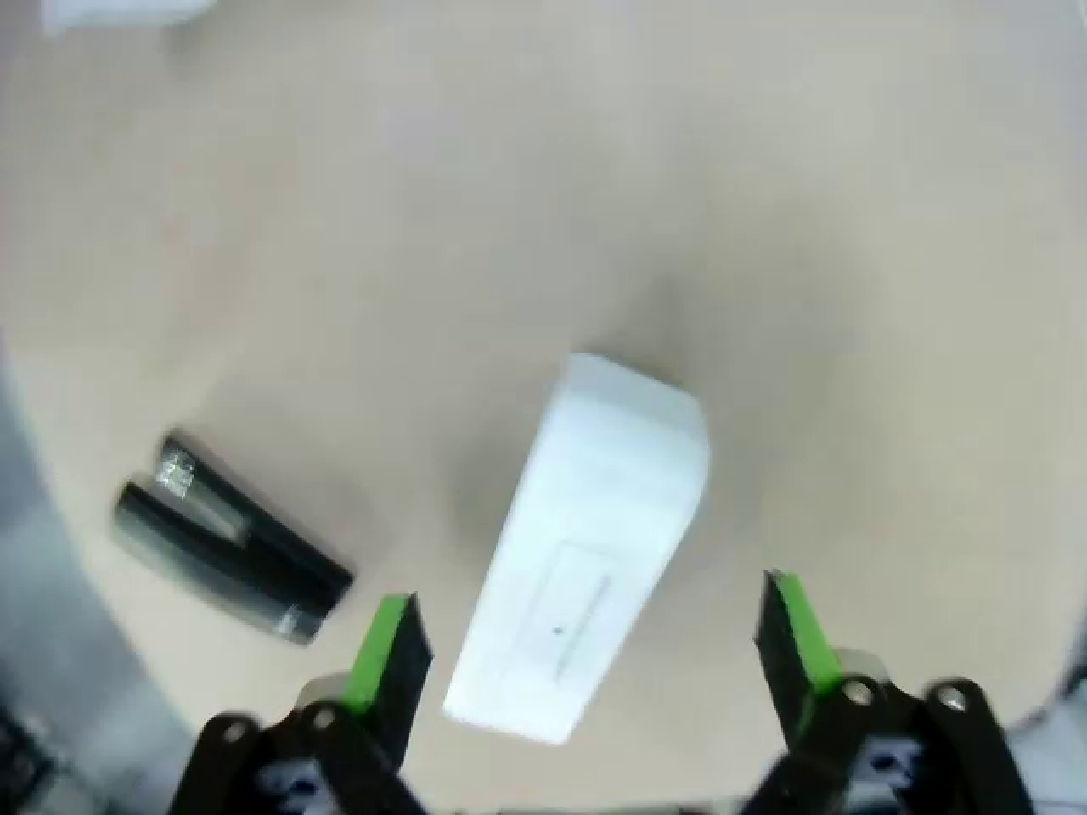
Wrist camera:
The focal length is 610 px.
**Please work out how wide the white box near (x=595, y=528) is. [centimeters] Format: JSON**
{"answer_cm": 4.8}

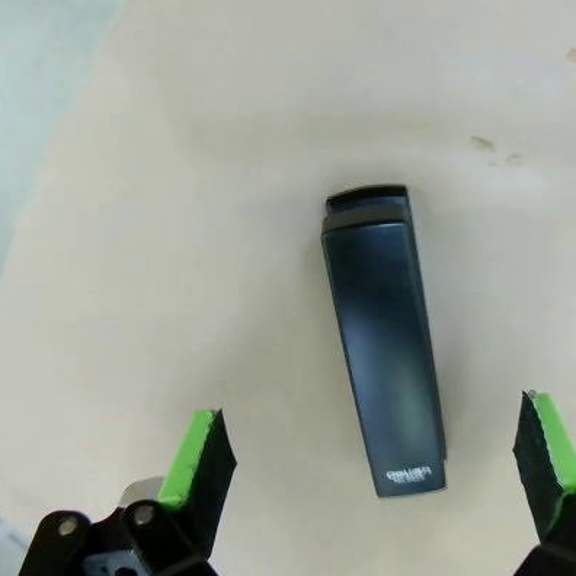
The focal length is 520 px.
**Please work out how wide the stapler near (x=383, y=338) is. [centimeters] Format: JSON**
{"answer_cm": 2.7}

